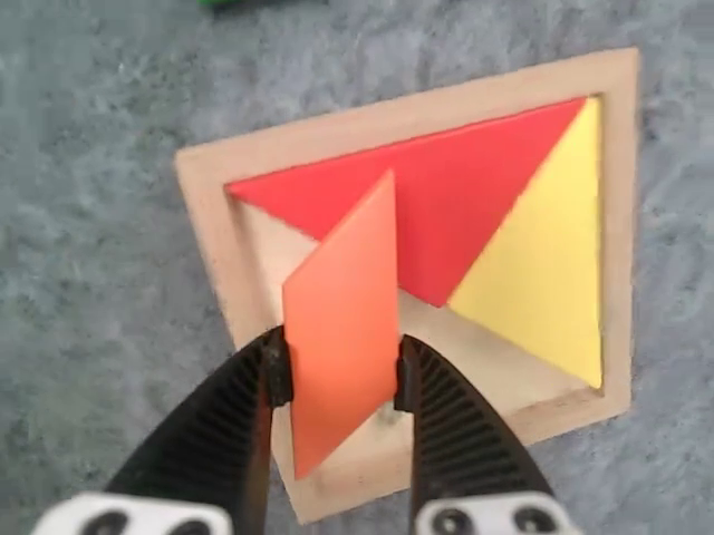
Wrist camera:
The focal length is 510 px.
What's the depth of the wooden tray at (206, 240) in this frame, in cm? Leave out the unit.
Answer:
13.2
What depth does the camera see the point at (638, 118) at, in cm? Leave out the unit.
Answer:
15.8
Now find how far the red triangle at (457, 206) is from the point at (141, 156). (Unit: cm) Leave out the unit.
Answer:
8.6
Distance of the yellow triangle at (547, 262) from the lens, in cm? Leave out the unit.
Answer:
16.3
